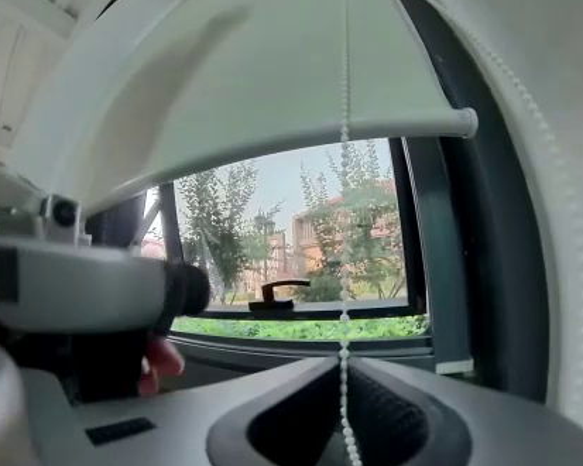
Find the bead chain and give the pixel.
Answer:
(345,249)

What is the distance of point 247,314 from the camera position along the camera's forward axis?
0.519 meters

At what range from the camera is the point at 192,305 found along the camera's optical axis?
8.0 cm

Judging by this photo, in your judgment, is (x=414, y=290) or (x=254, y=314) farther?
(x=254, y=314)

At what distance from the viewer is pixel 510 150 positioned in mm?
102

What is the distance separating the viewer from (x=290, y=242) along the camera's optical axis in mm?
479

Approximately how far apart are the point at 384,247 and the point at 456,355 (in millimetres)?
274

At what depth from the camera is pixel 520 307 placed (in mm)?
82

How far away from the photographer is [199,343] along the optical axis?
255 mm

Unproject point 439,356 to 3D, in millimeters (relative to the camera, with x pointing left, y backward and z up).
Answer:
(-114, -126, -99)

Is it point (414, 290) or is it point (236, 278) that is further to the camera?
point (236, 278)

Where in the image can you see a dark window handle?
(268, 302)

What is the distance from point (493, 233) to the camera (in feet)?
0.344

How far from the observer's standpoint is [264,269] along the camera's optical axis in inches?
20.09

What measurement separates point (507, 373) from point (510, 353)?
0.015 meters

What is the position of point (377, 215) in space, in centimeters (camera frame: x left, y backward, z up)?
(-16.3, -38.6, 3.6)

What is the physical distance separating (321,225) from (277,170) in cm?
17.0

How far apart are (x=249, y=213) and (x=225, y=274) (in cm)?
17.6

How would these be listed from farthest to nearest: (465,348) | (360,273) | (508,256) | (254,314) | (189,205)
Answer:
1. (189,205)
2. (254,314)
3. (360,273)
4. (465,348)
5. (508,256)
